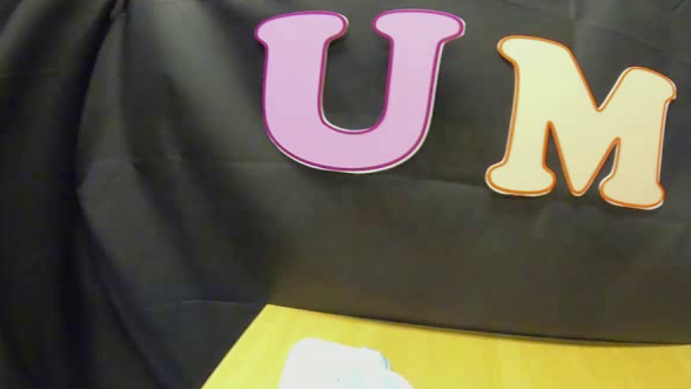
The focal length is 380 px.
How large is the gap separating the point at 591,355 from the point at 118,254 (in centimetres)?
105.6

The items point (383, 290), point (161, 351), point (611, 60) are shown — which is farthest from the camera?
point (161, 351)

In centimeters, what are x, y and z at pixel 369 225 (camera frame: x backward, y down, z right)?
(-64.4, 5.9, 4.1)

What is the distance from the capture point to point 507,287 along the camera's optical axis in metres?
0.614

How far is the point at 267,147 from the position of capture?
64.0cm

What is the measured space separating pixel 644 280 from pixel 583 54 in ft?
1.624

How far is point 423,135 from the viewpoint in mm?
564

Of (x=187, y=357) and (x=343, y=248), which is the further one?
(x=187, y=357)

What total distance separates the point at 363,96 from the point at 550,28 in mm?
321

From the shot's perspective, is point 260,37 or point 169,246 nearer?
point 260,37

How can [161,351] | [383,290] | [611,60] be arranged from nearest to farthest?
[611,60] → [383,290] → [161,351]

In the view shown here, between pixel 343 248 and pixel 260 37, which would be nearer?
pixel 260 37

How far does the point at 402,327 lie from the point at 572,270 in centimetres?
36.1

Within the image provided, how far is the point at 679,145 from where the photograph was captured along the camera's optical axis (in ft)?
1.539

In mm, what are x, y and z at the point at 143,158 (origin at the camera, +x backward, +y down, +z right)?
(-704, -110, -419)

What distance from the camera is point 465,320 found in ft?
2.167

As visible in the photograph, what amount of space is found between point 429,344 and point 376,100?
1.664 feet

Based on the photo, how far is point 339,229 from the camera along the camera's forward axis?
66.3 centimetres

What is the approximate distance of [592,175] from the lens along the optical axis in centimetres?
51.9

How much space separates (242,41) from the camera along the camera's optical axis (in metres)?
0.592

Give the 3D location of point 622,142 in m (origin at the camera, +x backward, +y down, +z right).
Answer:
(-0.493, -0.127, 0.435)

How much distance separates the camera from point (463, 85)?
535 millimetres

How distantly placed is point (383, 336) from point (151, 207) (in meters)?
0.568
